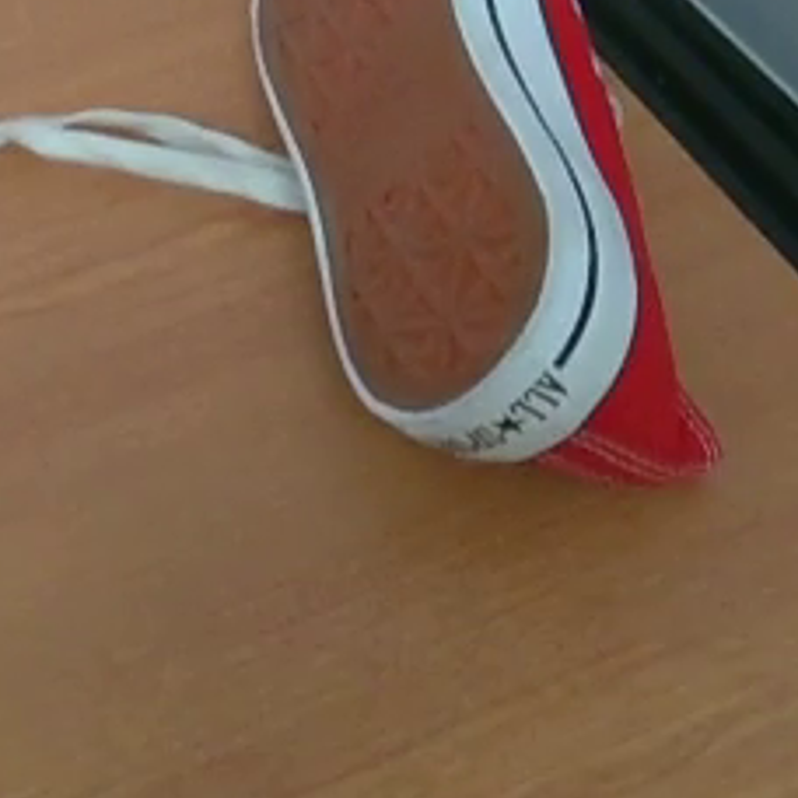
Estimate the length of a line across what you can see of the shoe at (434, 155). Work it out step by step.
Physical size ≈ 7.8 cm
Edges: (307, 195), (611, 100)
Apparent size = √((611 - 307)² + (195 - 100)²) = 318 px
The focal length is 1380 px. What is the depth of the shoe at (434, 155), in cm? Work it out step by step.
Depth = focal length × physical size / apparent size = 1380 × 7.8 / 318 = 33.8 cm
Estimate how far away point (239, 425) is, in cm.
33.4
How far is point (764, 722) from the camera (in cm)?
27.2
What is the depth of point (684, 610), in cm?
29.0
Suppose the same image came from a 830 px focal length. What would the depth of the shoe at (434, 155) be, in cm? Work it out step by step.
Depth = focal length × physical size / apparent size = 830 × 7.8 / 318 = 20.4 cm
